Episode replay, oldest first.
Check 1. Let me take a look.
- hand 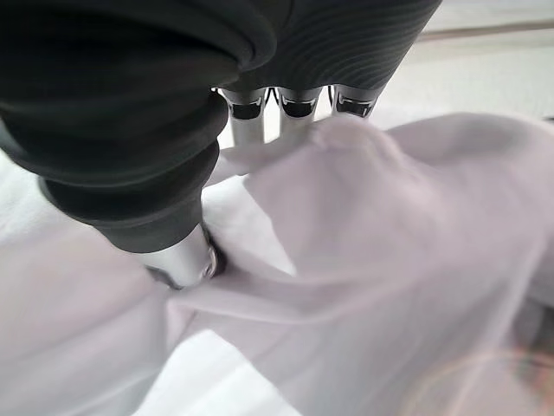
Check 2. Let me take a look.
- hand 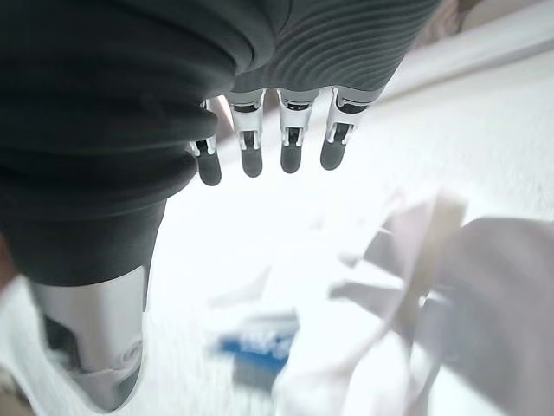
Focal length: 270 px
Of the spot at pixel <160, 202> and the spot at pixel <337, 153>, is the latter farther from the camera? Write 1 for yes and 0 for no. 1
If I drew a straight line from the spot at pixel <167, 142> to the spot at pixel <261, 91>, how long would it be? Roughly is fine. That's roughly 8 cm.
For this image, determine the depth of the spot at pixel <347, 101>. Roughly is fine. 12 cm or so.
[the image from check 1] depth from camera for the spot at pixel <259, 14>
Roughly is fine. 6 cm.
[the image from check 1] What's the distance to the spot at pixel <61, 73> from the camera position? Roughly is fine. The camera is 5 cm from the spot at pixel <61, 73>.
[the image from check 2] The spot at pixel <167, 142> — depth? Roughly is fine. 6 cm from the camera.
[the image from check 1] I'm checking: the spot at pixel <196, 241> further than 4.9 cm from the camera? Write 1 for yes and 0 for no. 1
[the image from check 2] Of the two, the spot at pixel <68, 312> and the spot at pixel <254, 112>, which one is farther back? Probably the spot at pixel <254, 112>.
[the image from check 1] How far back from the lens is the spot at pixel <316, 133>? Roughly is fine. Close to 9 cm.
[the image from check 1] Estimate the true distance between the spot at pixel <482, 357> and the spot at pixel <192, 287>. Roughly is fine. Roughly 9 cm.
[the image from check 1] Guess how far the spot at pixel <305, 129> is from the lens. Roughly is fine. Estimated at 9 cm.
